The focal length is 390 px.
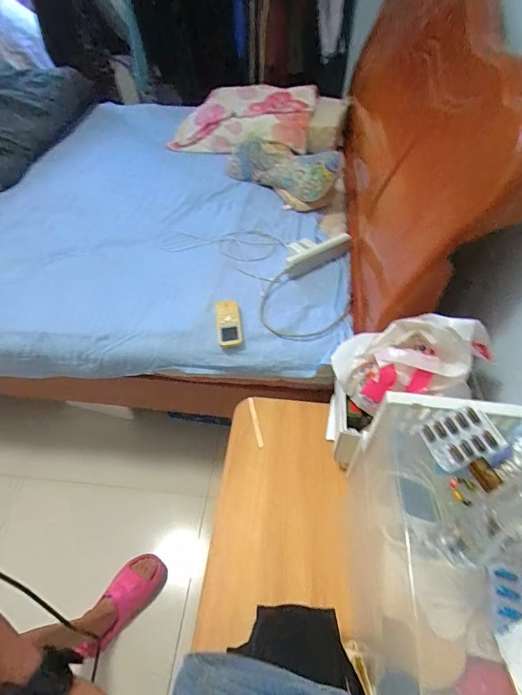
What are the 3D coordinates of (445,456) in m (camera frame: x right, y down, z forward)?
(0.213, 0.125, 0.444)

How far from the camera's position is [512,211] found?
531mm

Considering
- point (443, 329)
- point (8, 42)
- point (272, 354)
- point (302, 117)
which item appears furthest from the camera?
point (8, 42)

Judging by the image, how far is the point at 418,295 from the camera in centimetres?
66.7

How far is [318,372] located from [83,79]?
2096mm

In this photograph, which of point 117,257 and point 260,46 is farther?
point 260,46

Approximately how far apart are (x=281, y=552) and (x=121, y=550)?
40.12 inches

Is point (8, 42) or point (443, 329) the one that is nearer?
point (443, 329)

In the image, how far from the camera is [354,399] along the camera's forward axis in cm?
68.3

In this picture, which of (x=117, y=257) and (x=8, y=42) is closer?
(x=117, y=257)

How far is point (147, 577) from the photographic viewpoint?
1.016m

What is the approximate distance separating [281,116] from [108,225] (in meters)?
0.690

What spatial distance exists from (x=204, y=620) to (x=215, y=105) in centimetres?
153.8

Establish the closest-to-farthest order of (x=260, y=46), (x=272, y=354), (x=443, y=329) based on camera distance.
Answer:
(x=443, y=329)
(x=272, y=354)
(x=260, y=46)

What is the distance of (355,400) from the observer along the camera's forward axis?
68.4 cm

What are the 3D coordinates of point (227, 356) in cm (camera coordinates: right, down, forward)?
(-7.7, 2.1, 87.5)

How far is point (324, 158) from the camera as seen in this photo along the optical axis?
45.38 inches

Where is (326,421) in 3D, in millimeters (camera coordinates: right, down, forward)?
(137, 154, 800)

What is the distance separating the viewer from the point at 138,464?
1270mm

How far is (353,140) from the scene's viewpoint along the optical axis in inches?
51.35

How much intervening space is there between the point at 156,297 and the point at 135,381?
0.283m

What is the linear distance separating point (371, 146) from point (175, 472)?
1.242 metres

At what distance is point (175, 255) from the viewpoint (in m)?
1.197
